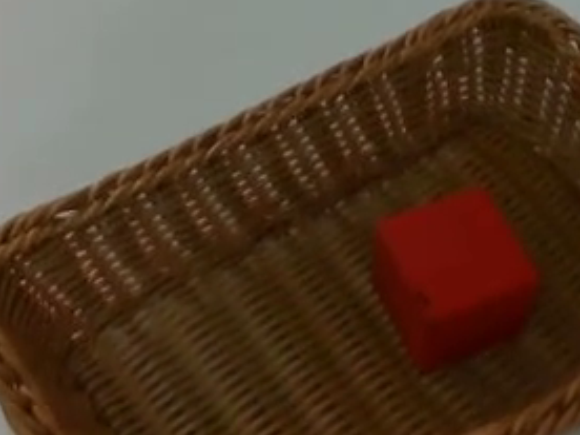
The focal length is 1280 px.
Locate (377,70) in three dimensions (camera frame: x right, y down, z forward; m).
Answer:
(0.038, -0.064, 0.550)

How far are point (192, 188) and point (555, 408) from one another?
17.3 centimetres

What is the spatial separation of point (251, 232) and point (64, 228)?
8.8 cm

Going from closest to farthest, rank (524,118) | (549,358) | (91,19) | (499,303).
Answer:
(499,303)
(549,358)
(524,118)
(91,19)

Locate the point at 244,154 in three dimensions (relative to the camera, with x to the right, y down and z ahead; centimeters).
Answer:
(-1.9, -2.6, 53.6)

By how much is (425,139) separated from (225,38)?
12.5 centimetres

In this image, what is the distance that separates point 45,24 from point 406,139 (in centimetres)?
20.0

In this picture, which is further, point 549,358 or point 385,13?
point 385,13

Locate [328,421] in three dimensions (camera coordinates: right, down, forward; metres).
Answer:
(0.016, 0.082, 0.514)

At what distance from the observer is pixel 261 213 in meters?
0.560

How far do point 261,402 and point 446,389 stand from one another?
0.249ft

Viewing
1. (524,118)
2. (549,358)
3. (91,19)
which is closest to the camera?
(549,358)

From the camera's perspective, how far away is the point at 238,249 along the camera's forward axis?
0.559 meters

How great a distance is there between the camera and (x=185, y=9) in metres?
0.661

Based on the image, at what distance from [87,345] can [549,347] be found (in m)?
0.192

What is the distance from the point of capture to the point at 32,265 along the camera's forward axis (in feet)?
1.672

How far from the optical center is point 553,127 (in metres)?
0.580

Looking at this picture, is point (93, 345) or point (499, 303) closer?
point (499, 303)

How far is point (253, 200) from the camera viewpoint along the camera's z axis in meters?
0.553

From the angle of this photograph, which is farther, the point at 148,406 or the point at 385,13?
the point at 385,13

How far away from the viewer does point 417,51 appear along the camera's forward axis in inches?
21.88

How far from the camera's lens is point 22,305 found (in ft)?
1.673

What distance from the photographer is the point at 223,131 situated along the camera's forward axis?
530 millimetres
